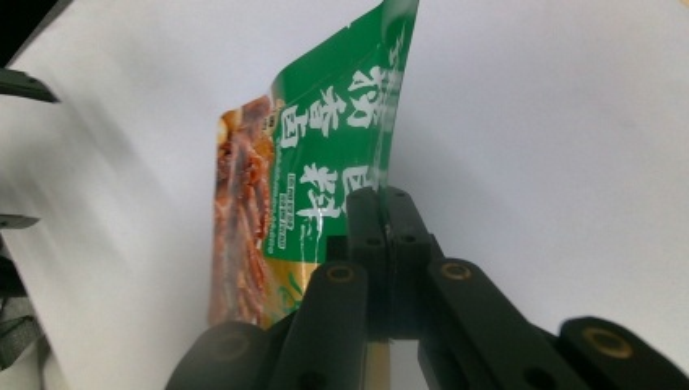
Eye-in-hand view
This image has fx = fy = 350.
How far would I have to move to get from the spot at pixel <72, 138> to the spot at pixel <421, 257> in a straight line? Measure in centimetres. approx. 36.3 cm
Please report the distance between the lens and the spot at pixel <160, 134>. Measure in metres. approx. 0.291 m
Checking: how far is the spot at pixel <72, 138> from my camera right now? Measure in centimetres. approx. 32.0 cm
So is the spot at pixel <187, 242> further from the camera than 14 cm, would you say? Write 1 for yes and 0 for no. 1
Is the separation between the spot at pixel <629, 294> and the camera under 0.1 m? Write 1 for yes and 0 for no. 0
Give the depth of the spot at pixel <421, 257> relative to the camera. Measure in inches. approx. 3.3 in
